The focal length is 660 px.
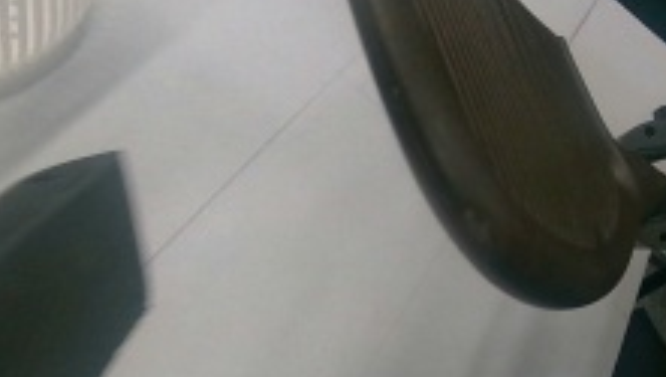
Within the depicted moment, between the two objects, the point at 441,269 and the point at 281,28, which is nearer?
the point at 441,269

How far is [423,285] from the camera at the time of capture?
291 millimetres

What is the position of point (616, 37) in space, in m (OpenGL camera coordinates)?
(0.202, 0.108, -0.452)

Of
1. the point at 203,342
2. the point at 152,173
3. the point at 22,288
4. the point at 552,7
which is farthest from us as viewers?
the point at 552,7

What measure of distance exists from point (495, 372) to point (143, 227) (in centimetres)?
16.0

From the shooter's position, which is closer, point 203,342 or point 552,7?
point 203,342

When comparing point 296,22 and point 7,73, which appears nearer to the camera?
point 7,73

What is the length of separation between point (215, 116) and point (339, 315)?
0.334 feet

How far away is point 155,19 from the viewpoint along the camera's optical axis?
0.308 meters

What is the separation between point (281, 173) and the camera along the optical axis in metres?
0.293

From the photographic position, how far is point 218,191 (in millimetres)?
277

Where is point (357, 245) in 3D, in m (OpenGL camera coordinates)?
(0.011, -0.025, -0.289)

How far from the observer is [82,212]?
3.15 inches

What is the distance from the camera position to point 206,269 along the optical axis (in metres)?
0.258

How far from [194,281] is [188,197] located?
36mm

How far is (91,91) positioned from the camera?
27.8 centimetres

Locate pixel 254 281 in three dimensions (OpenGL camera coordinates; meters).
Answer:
(-0.030, -0.037, -0.263)

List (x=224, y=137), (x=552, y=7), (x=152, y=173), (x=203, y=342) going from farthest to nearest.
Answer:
(x=552, y=7), (x=224, y=137), (x=152, y=173), (x=203, y=342)

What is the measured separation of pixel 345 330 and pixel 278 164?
0.260ft

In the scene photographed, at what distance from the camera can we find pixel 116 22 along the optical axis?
30.0cm

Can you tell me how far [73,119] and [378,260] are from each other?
134mm

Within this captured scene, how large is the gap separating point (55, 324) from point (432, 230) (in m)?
0.247

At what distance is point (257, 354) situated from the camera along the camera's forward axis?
0.814ft
